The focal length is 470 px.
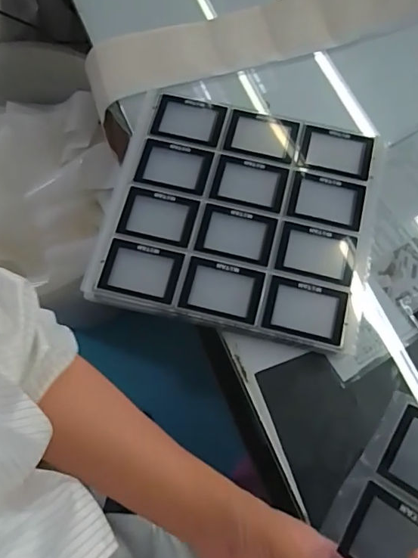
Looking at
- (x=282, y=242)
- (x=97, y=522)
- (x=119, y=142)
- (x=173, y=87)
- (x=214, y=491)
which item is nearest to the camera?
(x=97, y=522)

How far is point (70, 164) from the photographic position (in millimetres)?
958

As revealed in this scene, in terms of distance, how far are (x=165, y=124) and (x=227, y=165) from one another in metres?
0.096

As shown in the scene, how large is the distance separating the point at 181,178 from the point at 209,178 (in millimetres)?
34

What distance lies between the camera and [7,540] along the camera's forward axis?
0.203 m

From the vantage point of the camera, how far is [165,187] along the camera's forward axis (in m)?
0.561

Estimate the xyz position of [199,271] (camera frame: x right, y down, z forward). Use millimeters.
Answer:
(-10, -9, 533)

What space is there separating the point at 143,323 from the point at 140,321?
1.0cm

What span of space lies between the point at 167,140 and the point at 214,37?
24.1cm

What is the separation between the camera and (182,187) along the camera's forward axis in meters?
0.560

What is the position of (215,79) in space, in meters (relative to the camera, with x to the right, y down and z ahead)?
(0.009, -0.277, 0.651)

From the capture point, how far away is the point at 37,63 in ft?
3.076

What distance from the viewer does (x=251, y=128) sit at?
58.0 centimetres

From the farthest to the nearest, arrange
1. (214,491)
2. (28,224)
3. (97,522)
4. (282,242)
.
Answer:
1. (28,224)
2. (282,242)
3. (214,491)
4. (97,522)

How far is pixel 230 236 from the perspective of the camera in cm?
54.4

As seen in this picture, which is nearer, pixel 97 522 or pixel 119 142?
pixel 97 522

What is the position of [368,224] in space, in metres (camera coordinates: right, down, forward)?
(0.190, -0.066, 0.563)

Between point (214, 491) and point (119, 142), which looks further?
point (119, 142)

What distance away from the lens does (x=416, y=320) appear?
1.788ft

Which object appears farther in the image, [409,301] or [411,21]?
[411,21]

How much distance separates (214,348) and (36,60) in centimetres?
81.1

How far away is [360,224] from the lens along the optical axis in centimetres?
55.3

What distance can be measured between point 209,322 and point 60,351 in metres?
0.192
